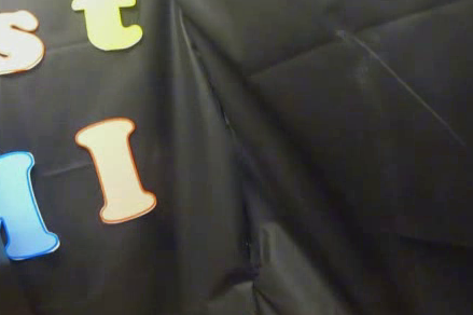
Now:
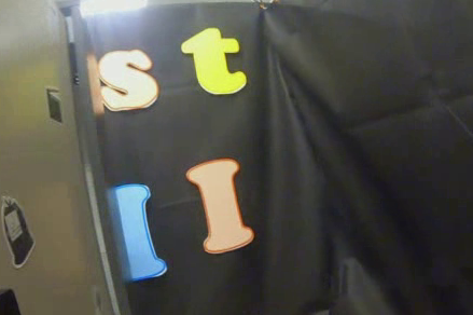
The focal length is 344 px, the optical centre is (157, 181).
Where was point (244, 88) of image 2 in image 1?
[139, 43]
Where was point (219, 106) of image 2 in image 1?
[111, 62]
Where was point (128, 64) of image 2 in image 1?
[12, 25]
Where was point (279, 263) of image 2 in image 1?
[190, 232]
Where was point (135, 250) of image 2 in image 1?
[22, 225]
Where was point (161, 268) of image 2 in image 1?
[53, 243]
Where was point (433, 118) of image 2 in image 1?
[344, 52]
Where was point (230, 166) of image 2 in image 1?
[123, 126]
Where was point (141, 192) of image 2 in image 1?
[25, 160]
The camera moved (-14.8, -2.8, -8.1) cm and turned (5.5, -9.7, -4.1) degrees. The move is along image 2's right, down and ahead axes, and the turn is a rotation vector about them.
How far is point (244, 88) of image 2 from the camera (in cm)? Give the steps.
In image 1: (139, 43)
Lens distortion: too large to triangulate
Depth by eye: about 115.1 cm
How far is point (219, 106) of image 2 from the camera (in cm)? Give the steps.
In image 1: (111, 62)
Lens distortion: too large to triangulate
Depth by eye: about 111.4 cm
